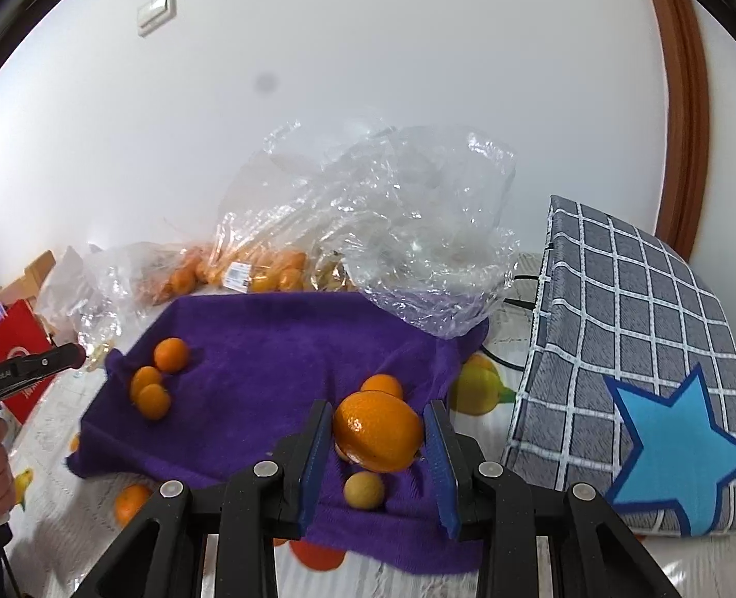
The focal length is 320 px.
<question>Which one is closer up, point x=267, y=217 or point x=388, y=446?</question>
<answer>point x=388, y=446</answer>
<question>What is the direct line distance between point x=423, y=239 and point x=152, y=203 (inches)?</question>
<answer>21.0 inches</answer>
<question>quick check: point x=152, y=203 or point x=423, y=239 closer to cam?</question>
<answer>point x=423, y=239</answer>
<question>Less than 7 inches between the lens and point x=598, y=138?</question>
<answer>no</answer>
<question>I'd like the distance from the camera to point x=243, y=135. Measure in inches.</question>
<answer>16.3 inches</answer>
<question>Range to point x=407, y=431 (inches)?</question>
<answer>4.2 inches</answer>
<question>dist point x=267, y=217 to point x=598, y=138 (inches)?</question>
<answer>19.1 inches</answer>
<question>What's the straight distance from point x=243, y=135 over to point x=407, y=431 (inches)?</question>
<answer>18.8 inches</answer>
